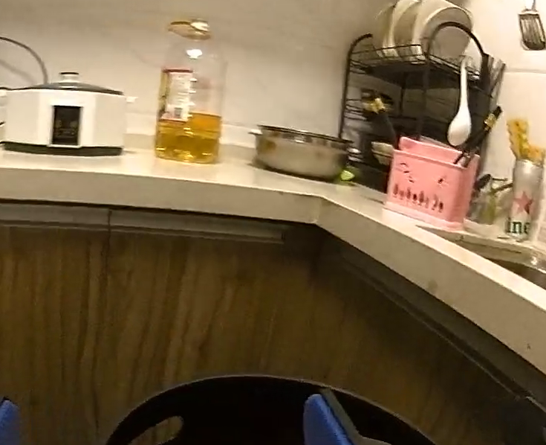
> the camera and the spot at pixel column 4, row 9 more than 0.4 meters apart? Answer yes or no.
Yes
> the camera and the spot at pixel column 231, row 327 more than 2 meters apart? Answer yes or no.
No
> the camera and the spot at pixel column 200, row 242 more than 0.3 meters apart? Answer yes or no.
Yes
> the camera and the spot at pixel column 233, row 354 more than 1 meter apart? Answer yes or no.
No
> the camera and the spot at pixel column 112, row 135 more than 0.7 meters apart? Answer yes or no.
Yes
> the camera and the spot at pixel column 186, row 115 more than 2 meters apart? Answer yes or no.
No
